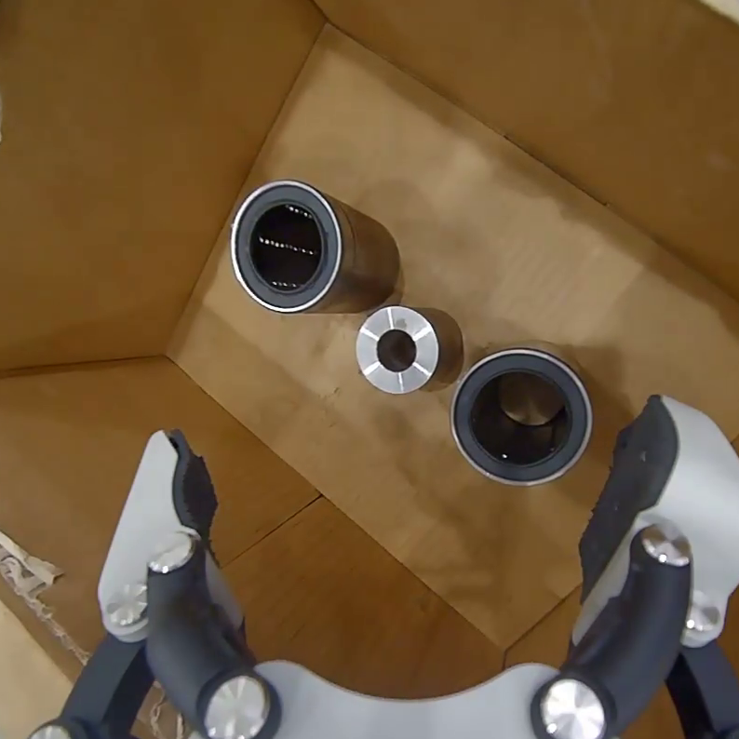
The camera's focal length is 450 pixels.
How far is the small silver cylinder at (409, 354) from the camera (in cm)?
19.1
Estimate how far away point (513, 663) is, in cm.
24.4
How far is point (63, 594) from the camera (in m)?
0.15
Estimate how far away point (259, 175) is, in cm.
25.0
